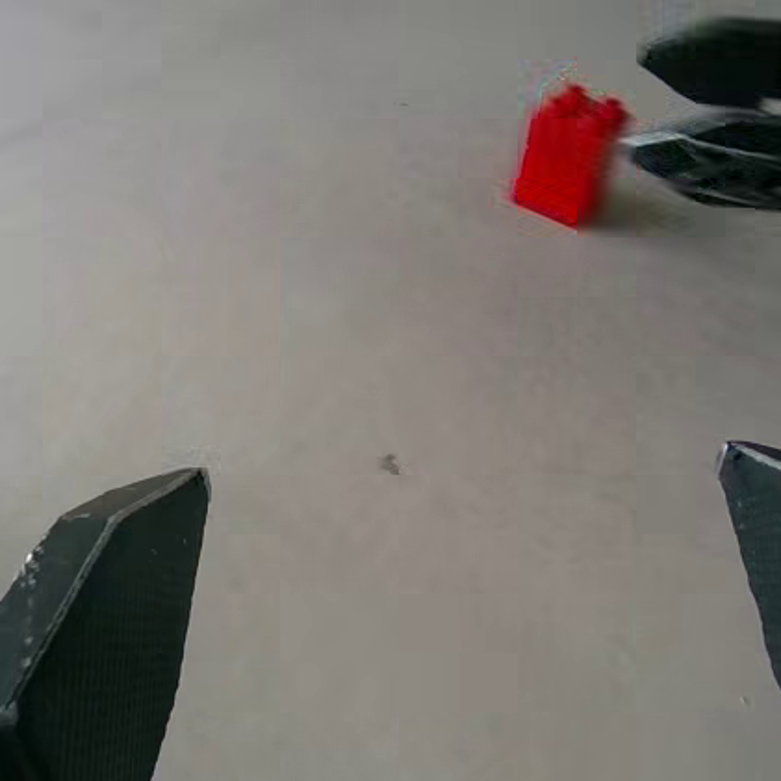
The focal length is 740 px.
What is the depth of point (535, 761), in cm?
15.1
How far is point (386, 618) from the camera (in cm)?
17.1
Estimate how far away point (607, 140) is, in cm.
26.6
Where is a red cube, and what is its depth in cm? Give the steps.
Location: (566, 158)
Edges: (547, 217), (588, 92)
Size in the image = sqrt((588 - 547)**2 + (217 - 92)**2) = 132 px
Actual size ~ 4.7 cm
Depth = focal length * actual size / size in the image = 740 * 4.7 / 132 = 26.3 cm
